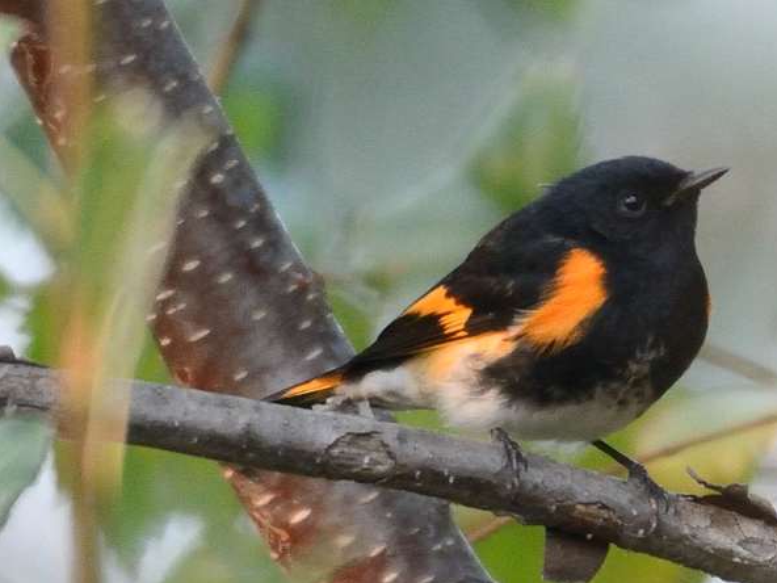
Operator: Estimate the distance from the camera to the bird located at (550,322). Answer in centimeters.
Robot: 48.6 cm.
